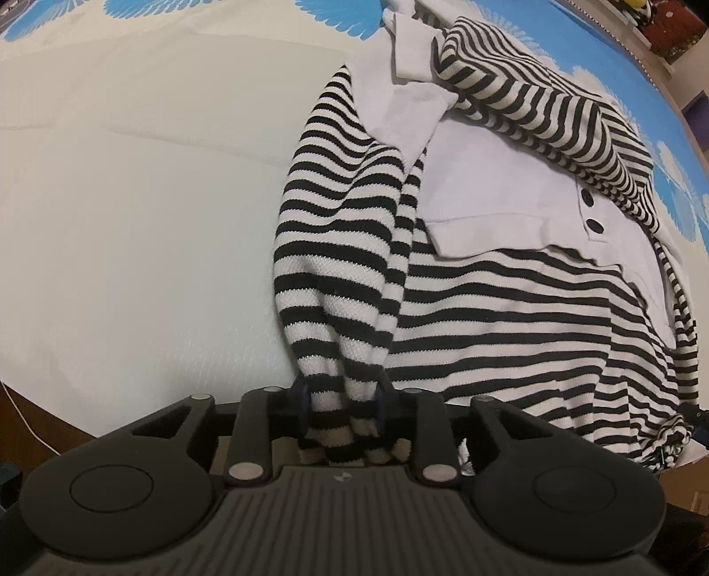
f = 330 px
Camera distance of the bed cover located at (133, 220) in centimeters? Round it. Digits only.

17

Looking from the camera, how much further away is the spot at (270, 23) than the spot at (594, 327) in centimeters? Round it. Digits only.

5

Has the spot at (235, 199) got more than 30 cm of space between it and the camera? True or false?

false

